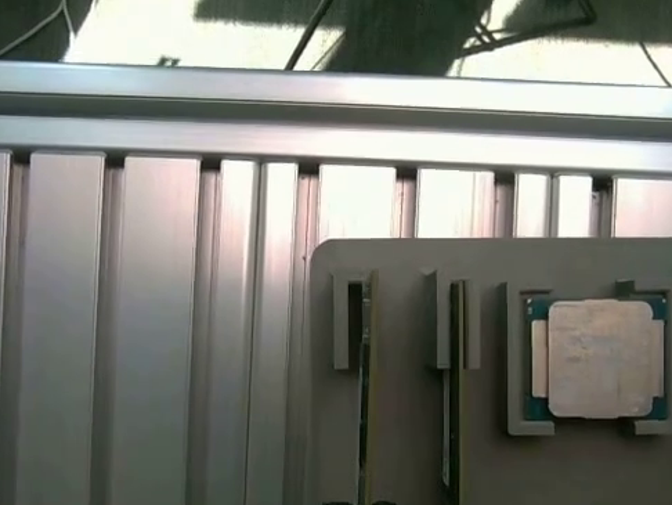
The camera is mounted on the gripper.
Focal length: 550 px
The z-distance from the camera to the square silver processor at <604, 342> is 19.7 cm.
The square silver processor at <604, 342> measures 4.3 cm across.
